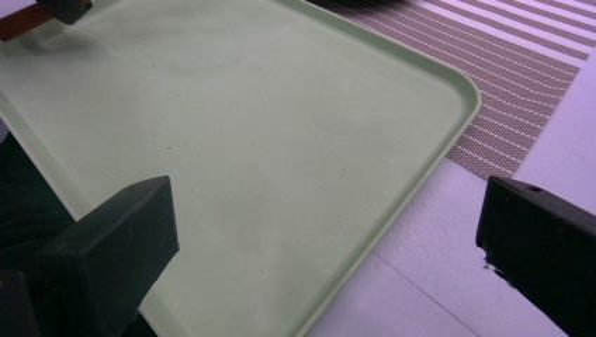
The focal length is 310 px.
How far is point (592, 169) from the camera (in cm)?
20.2
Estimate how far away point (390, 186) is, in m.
0.20
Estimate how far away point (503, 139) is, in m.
0.22
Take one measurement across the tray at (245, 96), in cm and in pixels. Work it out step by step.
True span ≈ 27.0 cm
Edge pixels: (40, 167), (432, 167)
Span in the image = 432 − 40 = 392 px
